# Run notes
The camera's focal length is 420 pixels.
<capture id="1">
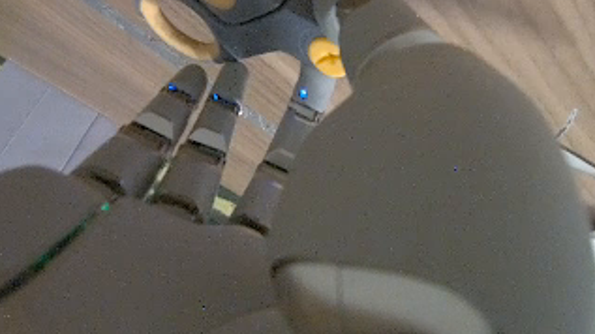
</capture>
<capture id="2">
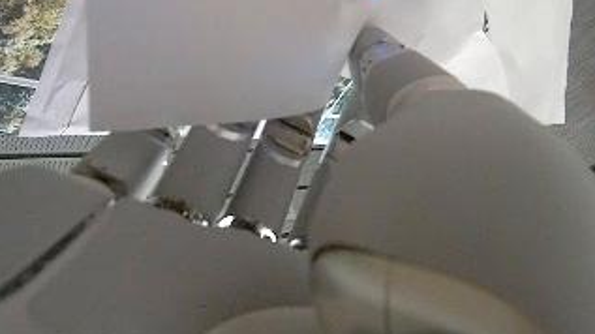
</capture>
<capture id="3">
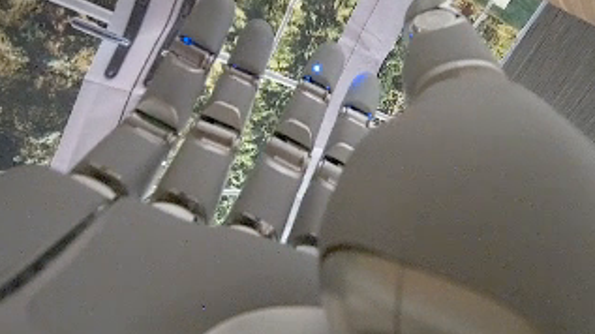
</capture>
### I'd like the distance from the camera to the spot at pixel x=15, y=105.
429 mm.

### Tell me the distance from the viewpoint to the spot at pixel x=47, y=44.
412 mm.

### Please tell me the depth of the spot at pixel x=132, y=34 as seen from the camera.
453 mm.

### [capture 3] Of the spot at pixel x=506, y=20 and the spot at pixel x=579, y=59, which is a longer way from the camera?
The spot at pixel x=579, y=59.

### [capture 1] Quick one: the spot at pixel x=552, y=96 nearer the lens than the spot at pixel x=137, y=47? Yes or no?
Yes.

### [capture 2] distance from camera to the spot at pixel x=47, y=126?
613 mm.

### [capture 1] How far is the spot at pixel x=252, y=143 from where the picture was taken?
380 mm.

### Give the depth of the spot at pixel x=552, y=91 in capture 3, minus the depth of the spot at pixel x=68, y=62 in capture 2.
1252 mm.

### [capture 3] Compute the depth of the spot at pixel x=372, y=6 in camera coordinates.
658 mm.

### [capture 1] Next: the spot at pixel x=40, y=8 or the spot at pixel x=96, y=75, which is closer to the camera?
The spot at pixel x=40, y=8.

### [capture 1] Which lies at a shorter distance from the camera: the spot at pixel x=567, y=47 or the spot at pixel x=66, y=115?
The spot at pixel x=567, y=47.

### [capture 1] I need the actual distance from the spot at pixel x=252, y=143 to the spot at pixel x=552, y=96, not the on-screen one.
254 mm.

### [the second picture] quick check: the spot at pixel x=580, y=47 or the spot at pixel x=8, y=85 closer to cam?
The spot at pixel x=8, y=85.

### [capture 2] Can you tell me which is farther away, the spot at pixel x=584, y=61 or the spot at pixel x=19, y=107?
The spot at pixel x=584, y=61.

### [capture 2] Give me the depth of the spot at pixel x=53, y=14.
490 mm.

